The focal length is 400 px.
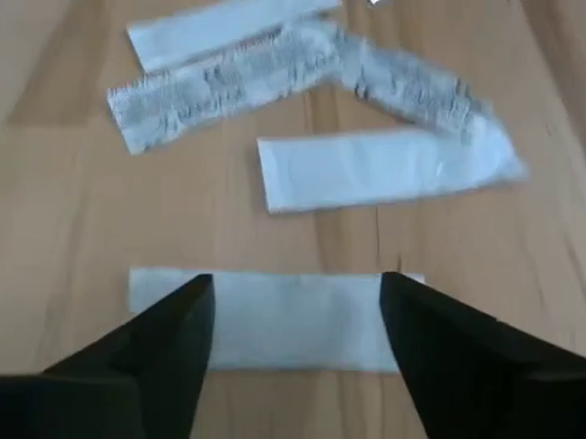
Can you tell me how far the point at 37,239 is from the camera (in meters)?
0.122

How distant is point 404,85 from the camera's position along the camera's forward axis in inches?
6.20

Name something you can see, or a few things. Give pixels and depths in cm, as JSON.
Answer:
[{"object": "flat white sachet", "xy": [277, 320], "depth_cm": 11.7}]

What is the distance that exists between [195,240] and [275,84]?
2.78 inches

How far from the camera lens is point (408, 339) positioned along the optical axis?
0.302ft

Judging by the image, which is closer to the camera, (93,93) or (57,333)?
(57,333)

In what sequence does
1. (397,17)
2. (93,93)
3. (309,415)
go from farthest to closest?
(397,17) > (93,93) > (309,415)

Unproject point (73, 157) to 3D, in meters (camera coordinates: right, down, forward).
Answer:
(-0.079, -0.022, 0.136)

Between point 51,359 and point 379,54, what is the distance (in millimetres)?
160

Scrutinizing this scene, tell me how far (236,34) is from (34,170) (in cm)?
9.6

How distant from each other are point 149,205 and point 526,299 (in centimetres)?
12.3

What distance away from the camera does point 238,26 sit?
16.8 centimetres

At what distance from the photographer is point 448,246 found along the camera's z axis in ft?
0.431

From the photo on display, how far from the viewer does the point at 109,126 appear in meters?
0.143

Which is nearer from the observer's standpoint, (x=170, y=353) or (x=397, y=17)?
(x=170, y=353)

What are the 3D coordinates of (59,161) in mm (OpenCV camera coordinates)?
(-84, -21, 135)

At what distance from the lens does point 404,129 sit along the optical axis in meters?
0.150

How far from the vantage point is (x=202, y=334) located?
0.089 m
